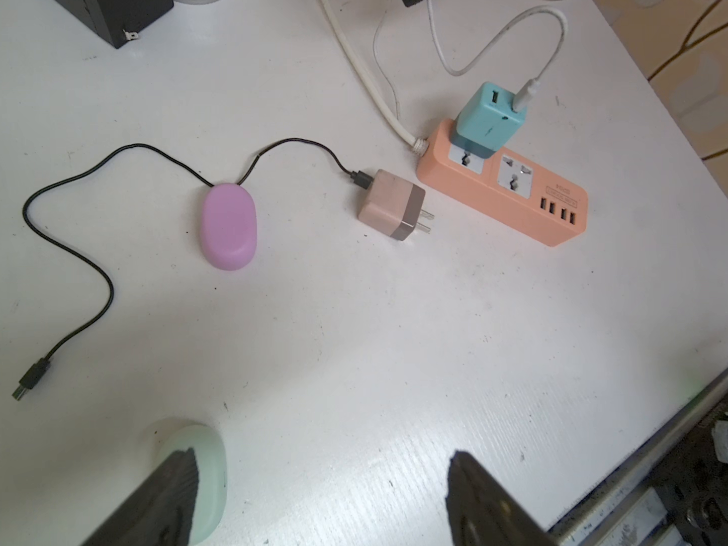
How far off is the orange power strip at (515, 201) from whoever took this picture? 29.6 cm, roughly.
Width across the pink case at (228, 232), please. Roughly 3.9 cm.
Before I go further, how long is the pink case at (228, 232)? I'd put the pink case at (228, 232) at 5.9 cm.
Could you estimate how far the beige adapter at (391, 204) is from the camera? I'd say 27.3 cm.
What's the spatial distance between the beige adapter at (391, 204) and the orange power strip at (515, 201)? Estimated: 11.6 cm.
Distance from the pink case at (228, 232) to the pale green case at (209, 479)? 15.3 cm or so.
